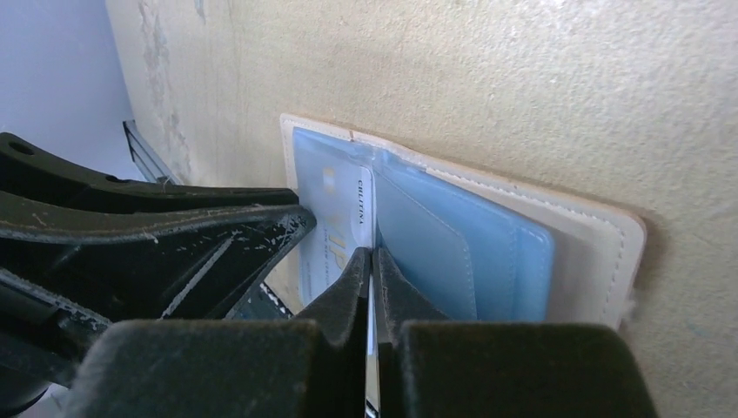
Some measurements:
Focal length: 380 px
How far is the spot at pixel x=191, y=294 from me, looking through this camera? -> ~15.6 centimeters
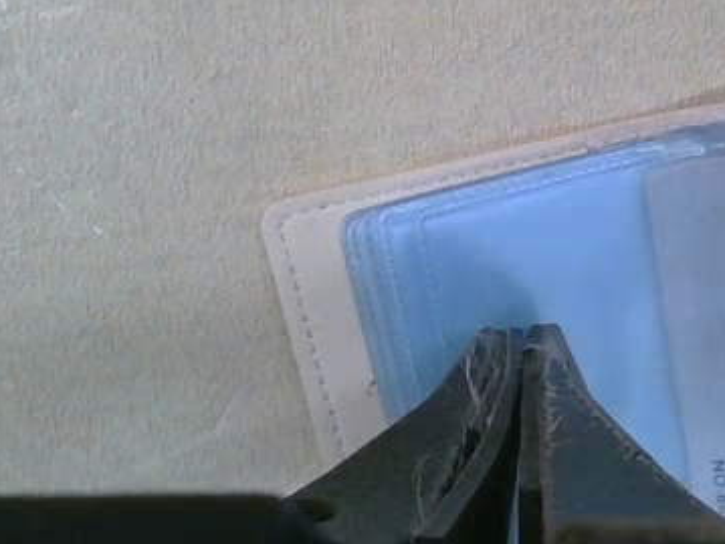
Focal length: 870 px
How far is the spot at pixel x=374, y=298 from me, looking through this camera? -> ~15.8 centimeters
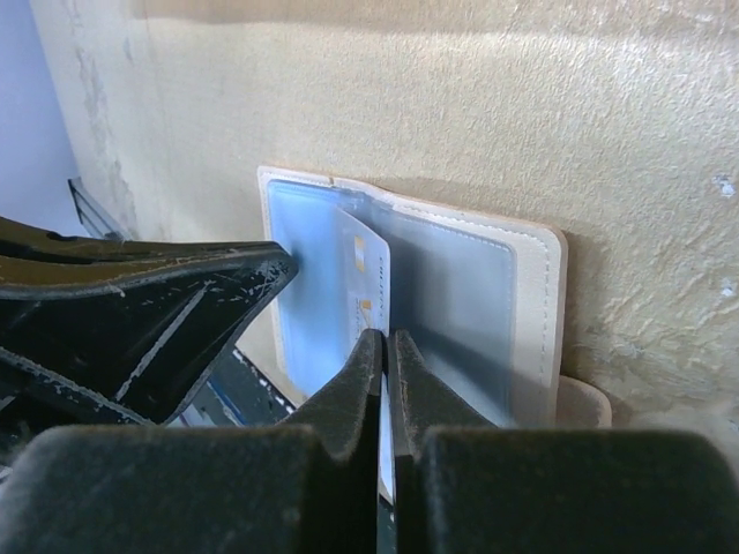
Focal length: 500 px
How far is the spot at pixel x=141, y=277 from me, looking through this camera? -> ~16.6 centimeters
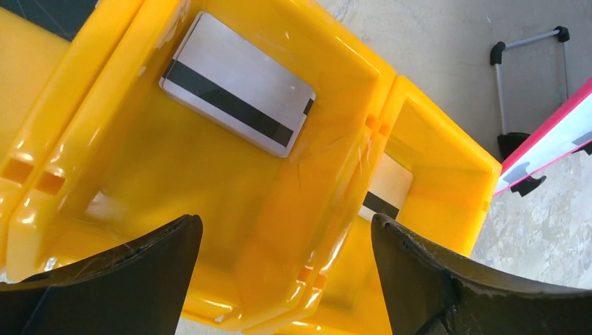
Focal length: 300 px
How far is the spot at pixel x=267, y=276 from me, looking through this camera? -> ~17.0 centimeters
